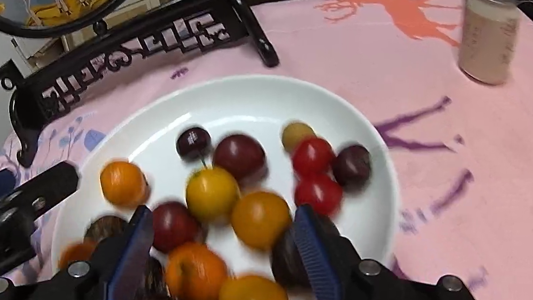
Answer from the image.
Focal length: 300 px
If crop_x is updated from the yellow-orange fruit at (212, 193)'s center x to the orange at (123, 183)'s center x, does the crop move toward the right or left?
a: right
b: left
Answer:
b
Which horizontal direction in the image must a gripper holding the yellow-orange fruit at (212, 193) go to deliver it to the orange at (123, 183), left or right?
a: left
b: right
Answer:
a
